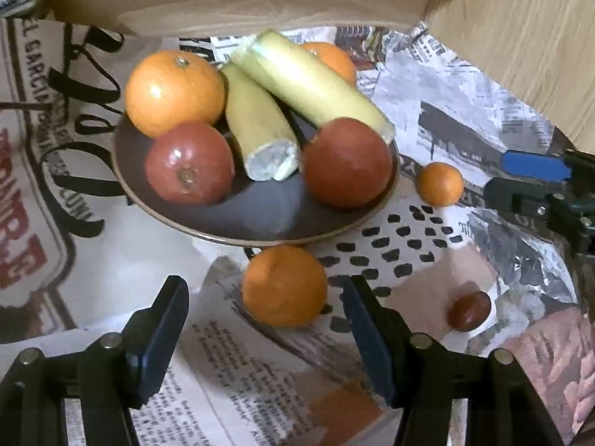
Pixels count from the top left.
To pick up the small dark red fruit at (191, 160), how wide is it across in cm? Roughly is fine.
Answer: 5
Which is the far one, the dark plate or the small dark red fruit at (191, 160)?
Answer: dark plate
